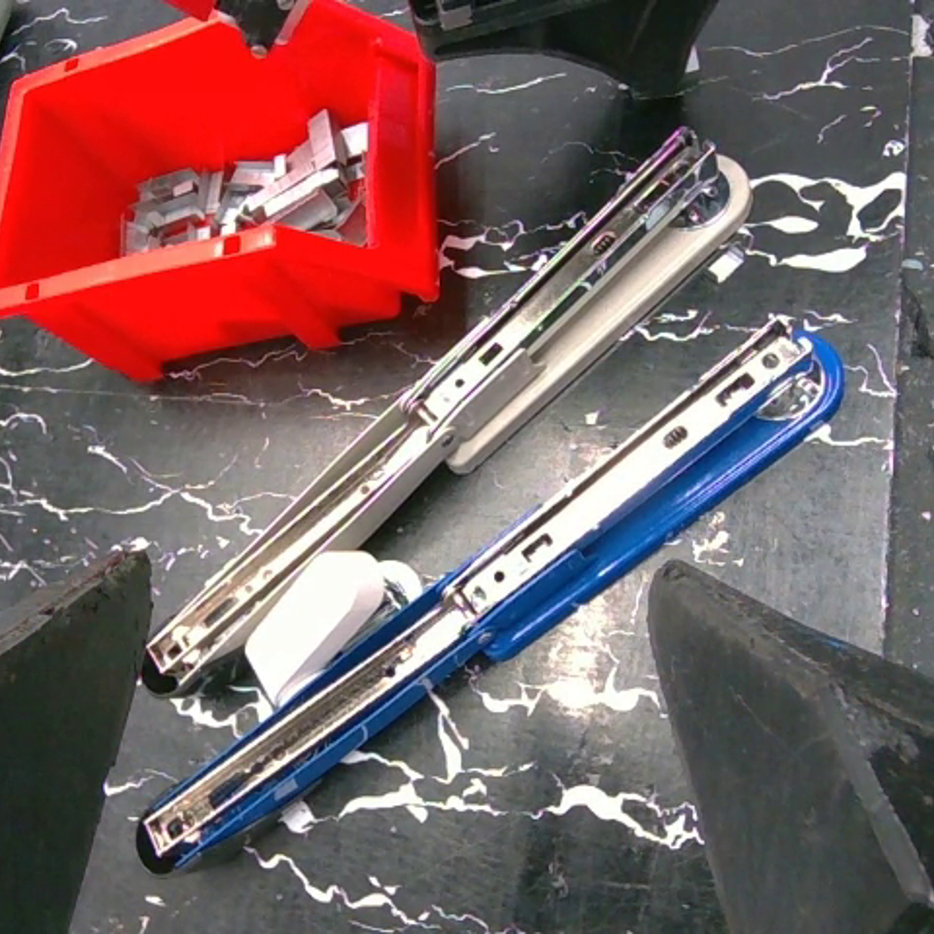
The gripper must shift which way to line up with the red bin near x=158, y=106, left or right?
Going by the photo, left.
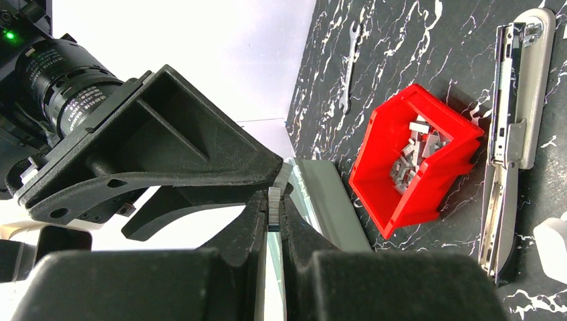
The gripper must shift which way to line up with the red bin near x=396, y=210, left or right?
Going by the photo, right.
